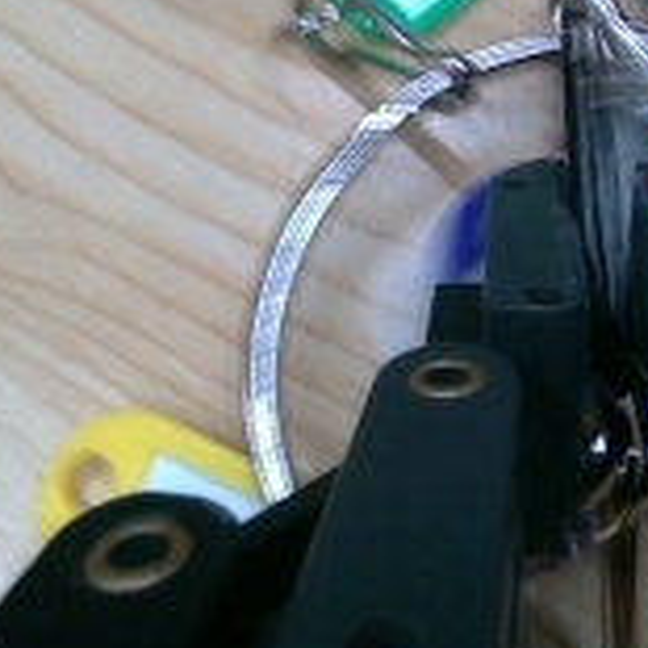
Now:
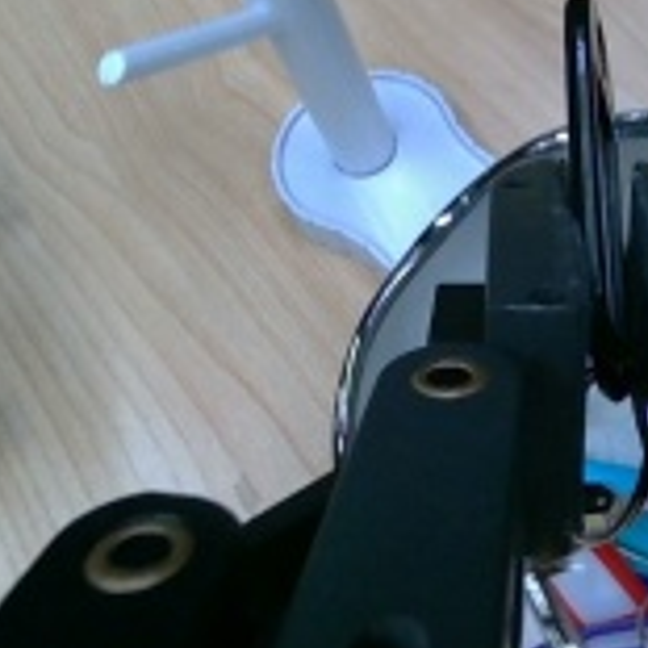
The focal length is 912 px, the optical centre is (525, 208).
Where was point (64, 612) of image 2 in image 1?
on the gripper
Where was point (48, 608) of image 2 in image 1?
on the gripper
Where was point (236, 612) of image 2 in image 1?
on the gripper
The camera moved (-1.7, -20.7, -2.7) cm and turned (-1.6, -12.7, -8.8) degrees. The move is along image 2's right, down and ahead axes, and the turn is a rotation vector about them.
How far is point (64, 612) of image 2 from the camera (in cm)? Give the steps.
Match in image 1: it moves with the camera, so can't triangulate
Depth by eye ≈ 5.3 cm
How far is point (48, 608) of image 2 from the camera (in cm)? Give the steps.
Match in image 1: it moves with the camera, so can't triangulate
Depth by eye ≈ 5.4 cm
